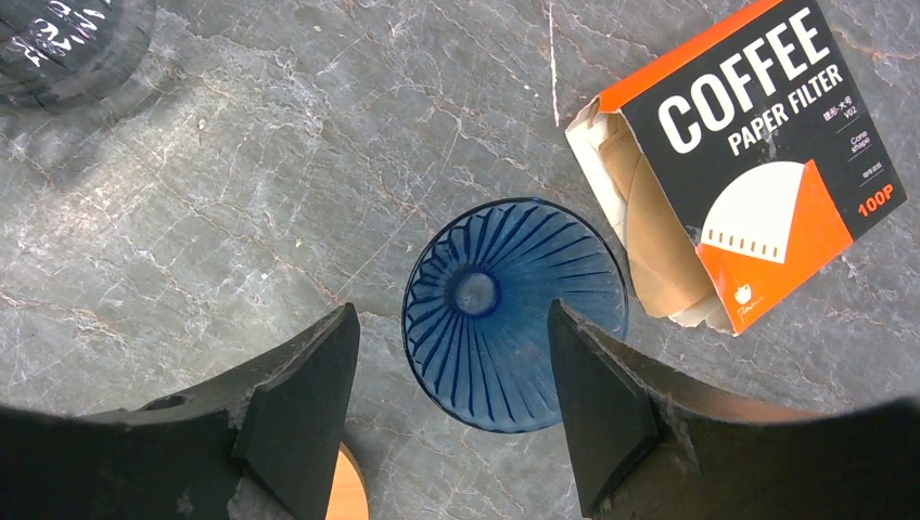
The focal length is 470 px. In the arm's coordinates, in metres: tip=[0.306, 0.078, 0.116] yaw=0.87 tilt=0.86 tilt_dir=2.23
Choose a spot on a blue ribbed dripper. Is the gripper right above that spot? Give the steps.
Blue ribbed dripper: at (514, 313)
Where the gripper would land: (426, 295)
Offset right in the image: about 0.054 m
Offset up in the image: about -0.016 m
Image right, in the arm's axes = (cos(yaw), sin(yaw)) = (cos(0.87), sin(0.87)) = (0.645, 0.764)
Image up, in the arm's axes = (-sin(yaw), cos(yaw)) = (-0.764, 0.645)
Move = offset right * image right + offset up * image up = 0.054 * (0.645, 0.764) + (-0.016) * (-0.764, 0.645) = (0.047, 0.031) m
Goal = tip + move = (0.306, 0.078) + (0.047, 0.031) = (0.353, 0.109) m
Distance to move = sqrt(0.047^2 + 0.031^2) = 0.056 m
Lined up (within 0.02 m)? 0.056 >= 0.02, so no
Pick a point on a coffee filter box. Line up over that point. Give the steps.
Coffee filter box: at (749, 163)
Where the gripper would land: (426, 295)
Offset right in the image: about 0.162 m
Offset up in the image: about 0.062 m
Image right, in the arm's axes = (cos(yaw), sin(yaw)) = (cos(0.87), sin(0.87)) = (0.645, 0.764)
Image up, in the arm's axes = (-sin(yaw), cos(yaw)) = (-0.764, 0.645)
Move = offset right * image right + offset up * image up = 0.162 * (0.645, 0.764) + 0.062 * (-0.764, 0.645) = (0.057, 0.164) m
Goal = tip + move = (0.306, 0.078) + (0.057, 0.164) = (0.363, 0.242) m
Distance to move = sqrt(0.057^2 + 0.164^2) = 0.174 m
Lined up already (within 0.02 m)? 0.174 >= 0.02, so no
